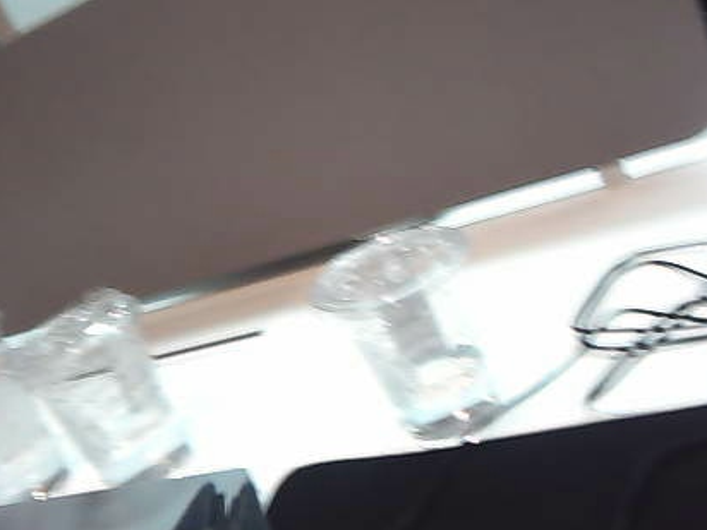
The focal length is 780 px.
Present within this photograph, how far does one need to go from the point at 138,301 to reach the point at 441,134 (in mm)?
426

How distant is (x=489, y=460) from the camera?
425mm

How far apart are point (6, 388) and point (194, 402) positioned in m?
0.147

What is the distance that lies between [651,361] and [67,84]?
2.010 ft

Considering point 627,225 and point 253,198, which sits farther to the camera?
point 253,198

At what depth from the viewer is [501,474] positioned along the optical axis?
16.27 inches

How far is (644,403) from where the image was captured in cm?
42.5

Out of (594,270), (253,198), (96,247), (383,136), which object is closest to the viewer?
(594,270)

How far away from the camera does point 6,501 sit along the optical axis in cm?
58.2

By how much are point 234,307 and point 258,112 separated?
208 mm

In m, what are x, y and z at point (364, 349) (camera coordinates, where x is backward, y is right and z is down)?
(-0.443, 0.006, 0.047)

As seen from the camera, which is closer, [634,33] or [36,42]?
[634,33]

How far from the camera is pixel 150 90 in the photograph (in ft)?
2.490

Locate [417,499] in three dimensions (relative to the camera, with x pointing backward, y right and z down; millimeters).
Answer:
(-420, 33, 122)

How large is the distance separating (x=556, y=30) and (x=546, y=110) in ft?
0.229

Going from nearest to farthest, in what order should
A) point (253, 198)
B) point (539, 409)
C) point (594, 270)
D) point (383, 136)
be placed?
1. point (539, 409)
2. point (594, 270)
3. point (383, 136)
4. point (253, 198)

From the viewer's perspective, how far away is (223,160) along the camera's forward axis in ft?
2.564

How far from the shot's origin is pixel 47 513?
0.535 m

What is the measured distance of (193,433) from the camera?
1.965 ft

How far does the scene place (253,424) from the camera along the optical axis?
22.54 inches

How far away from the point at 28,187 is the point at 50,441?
1.201 ft

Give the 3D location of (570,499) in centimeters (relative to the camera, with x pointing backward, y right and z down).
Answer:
(-37.8, 10.0, 10.8)
